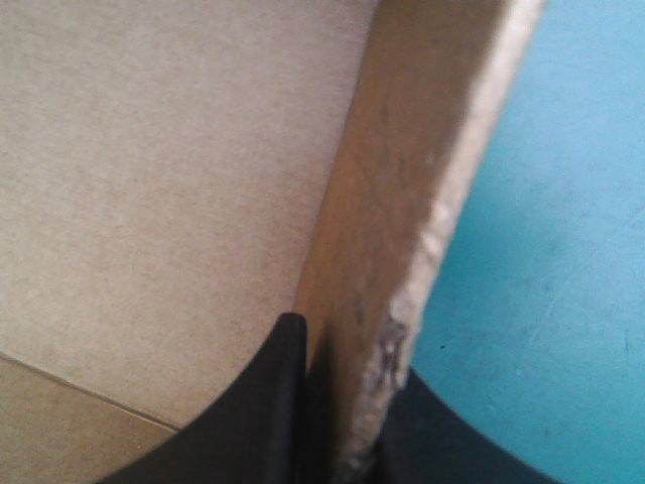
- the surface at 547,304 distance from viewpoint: 0.161 m
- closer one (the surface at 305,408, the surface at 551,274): The surface at 305,408
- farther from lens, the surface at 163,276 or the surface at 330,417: The surface at 163,276
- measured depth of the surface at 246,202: 0.173 m
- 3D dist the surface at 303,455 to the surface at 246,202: 0.094 m
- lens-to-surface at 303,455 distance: 0.097 m
